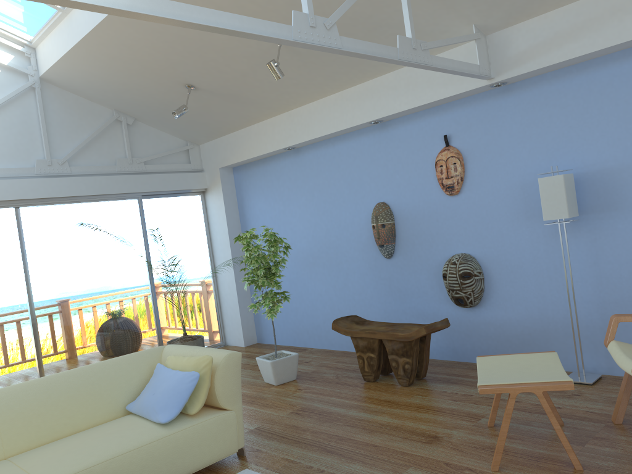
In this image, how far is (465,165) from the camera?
4.50 m

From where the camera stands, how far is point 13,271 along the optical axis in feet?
17.5

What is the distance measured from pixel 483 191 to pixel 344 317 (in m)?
1.61

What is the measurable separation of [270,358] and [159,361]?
4.48 feet

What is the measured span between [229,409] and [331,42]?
217cm

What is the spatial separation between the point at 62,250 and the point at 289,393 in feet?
9.53

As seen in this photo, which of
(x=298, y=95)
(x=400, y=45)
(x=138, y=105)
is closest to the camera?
(x=400, y=45)

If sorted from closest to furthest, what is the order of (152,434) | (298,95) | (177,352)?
(152,434) → (177,352) → (298,95)

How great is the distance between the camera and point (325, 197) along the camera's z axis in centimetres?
569

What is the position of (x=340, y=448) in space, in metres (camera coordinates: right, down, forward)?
(0.15, 1.26, 3.27)

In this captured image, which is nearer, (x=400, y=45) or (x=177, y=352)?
(x=400, y=45)

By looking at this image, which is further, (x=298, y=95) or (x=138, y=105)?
(x=138, y=105)

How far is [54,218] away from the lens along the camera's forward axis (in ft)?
18.5

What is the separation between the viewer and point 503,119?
13.9 feet

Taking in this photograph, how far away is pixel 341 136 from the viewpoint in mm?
5434

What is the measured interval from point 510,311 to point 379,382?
1.20m

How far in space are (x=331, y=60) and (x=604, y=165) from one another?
2270 mm

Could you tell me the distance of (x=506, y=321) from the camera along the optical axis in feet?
14.4

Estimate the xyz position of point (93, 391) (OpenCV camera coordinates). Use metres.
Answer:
(-1.36, 0.94, 3.34)

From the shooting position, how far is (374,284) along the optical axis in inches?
210

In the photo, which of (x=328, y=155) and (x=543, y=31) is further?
(x=328, y=155)

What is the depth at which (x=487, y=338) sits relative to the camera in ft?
14.9

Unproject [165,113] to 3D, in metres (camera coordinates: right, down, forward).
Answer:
(-1.68, -1.37, 6.10)
